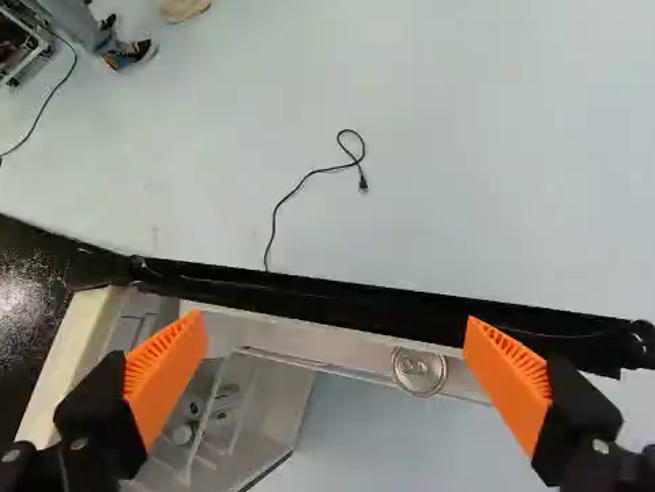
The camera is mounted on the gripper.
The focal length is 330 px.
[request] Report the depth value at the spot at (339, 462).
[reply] 96.7 cm
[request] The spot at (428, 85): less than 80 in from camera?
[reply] Yes
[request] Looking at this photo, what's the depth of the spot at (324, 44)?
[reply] 148.4 cm
